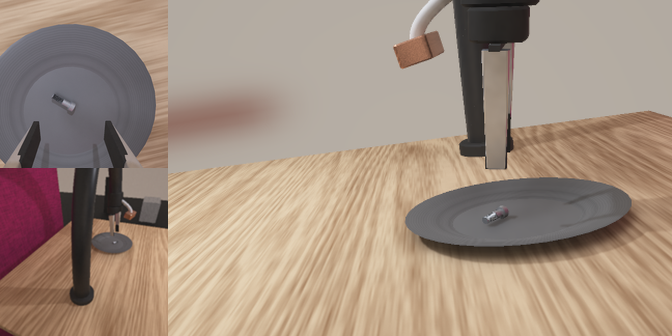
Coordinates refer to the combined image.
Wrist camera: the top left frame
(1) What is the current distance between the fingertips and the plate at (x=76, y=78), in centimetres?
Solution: 7.3 cm.
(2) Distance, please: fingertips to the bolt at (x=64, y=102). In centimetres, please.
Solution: 5.3 cm.
